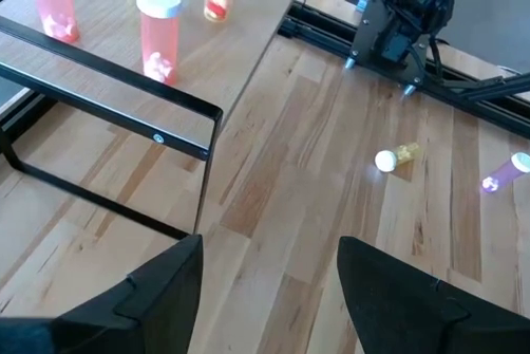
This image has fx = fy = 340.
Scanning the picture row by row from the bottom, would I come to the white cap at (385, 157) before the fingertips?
no
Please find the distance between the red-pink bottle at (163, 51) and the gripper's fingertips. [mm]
179
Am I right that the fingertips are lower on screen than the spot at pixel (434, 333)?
no
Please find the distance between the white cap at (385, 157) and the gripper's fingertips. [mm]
377
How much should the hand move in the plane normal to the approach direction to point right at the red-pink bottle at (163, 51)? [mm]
67 left, 67 up
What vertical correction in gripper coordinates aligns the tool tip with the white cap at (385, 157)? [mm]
52 down
